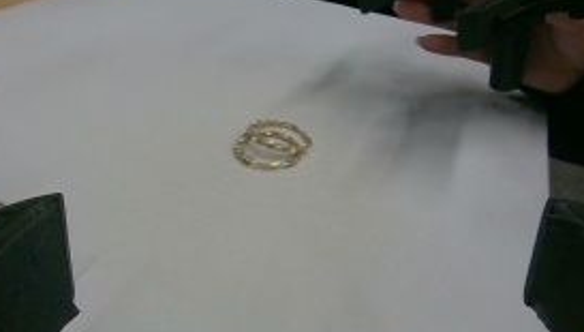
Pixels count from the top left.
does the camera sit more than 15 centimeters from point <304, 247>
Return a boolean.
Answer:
true
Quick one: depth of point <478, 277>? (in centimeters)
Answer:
24.2 centimeters
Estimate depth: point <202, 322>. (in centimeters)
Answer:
19.5 centimeters
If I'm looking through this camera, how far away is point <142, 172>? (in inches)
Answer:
10.7 inches
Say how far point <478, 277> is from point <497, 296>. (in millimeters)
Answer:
13 millimeters
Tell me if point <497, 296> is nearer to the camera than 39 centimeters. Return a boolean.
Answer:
true
